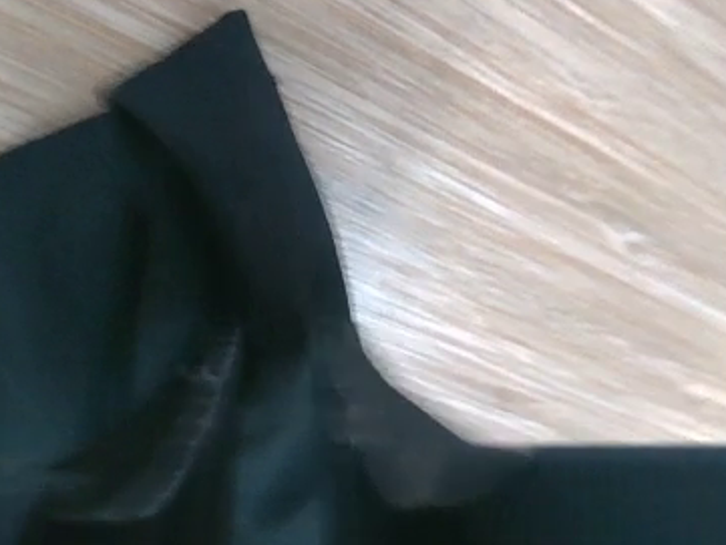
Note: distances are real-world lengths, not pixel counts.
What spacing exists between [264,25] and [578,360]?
0.11 m

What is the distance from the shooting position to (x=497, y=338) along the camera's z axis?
0.18 metres

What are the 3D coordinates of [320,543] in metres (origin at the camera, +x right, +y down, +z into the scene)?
(-0.010, 0.059, 0.174)

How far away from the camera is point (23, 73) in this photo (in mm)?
129

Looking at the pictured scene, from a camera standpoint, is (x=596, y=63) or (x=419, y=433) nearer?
(x=419, y=433)

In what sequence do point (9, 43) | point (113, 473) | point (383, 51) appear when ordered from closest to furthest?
point (113, 473) < point (9, 43) < point (383, 51)

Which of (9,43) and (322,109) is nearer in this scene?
(9,43)

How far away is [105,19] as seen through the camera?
12.9 centimetres

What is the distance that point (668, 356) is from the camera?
0.20 m

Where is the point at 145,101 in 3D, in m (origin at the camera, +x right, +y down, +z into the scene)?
(-0.038, -0.030, 0.135)

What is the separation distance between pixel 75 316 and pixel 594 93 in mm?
113

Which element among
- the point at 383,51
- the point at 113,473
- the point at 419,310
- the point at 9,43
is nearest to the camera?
the point at 113,473

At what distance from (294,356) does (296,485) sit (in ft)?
0.10

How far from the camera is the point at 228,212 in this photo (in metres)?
0.14

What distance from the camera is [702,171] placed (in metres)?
0.18

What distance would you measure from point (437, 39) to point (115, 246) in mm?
72

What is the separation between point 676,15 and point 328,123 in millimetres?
76

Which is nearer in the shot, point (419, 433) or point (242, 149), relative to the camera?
point (419, 433)

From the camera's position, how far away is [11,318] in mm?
140

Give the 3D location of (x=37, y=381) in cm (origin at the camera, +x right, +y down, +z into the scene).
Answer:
(-6.2, 2.0, 14.5)

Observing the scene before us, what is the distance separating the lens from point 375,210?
16.0 cm

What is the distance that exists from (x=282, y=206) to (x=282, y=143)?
12 millimetres

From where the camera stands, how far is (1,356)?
0.465ft
